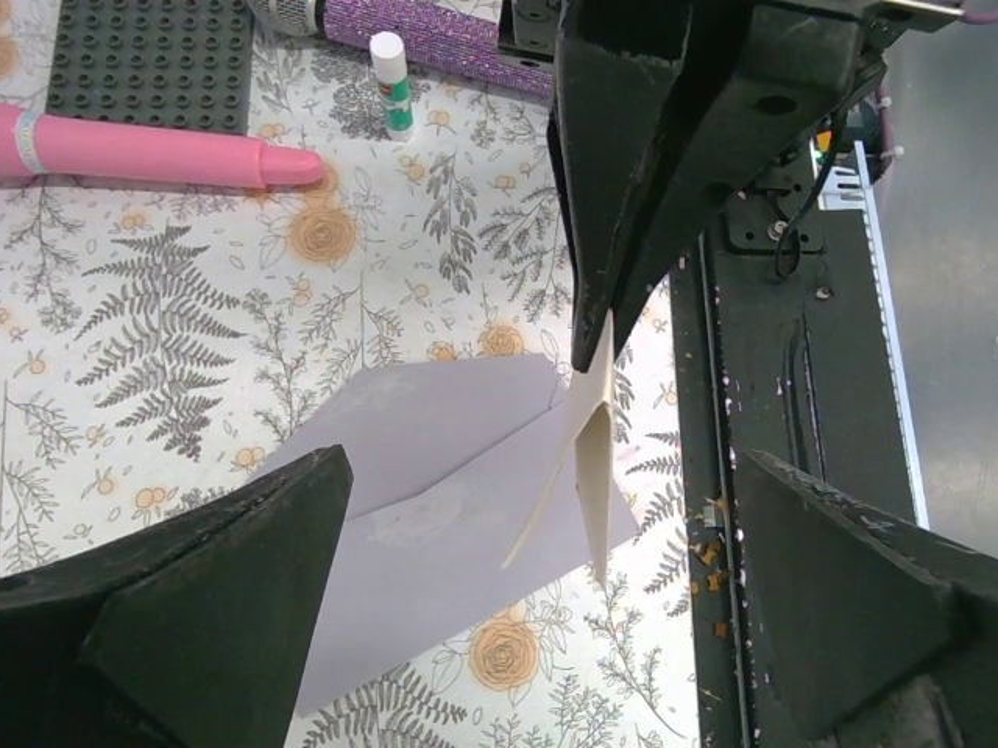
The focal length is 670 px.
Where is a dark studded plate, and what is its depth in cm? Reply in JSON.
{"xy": [147, 63], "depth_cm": 45.6}
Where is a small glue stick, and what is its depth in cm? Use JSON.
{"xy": [389, 70], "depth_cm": 40.2}
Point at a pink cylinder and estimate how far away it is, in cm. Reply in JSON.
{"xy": [116, 147], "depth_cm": 41.2}
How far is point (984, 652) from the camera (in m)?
0.064
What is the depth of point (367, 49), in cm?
48.5
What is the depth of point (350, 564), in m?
0.390
